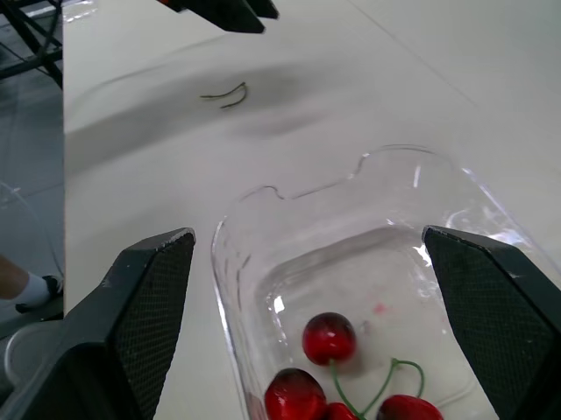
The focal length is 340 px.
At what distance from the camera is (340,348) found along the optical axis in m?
0.190

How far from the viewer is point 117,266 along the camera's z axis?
0.070 m

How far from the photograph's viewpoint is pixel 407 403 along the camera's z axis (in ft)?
0.517

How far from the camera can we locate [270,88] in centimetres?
37.1

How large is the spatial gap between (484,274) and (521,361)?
1.8 centimetres

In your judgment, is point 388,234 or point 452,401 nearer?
point 452,401

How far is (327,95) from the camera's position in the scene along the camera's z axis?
1.157 feet

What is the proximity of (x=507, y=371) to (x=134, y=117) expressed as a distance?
393 mm

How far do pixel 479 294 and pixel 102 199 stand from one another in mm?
314

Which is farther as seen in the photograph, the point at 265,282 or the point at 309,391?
the point at 265,282

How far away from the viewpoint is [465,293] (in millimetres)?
81

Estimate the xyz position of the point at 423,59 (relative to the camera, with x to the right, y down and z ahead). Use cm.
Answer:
(15.7, -16.7, 37.1)

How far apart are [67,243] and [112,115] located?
0.165 m

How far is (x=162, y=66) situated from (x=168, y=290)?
16.40 inches

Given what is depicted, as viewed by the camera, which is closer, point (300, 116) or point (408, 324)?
point (408, 324)

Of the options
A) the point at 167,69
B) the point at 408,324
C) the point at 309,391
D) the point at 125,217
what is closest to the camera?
the point at 309,391

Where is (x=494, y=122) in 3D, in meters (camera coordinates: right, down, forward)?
(0.194, -0.081, 0.304)

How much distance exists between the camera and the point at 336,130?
321 millimetres

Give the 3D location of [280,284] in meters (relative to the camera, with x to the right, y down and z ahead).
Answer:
(-0.001, 0.053, 0.244)

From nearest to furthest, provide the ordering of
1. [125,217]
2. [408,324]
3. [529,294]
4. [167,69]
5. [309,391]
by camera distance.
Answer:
[529,294], [309,391], [408,324], [125,217], [167,69]

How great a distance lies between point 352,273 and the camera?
9.52 inches

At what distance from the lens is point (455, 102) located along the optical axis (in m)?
0.325

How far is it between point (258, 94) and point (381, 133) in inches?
5.56
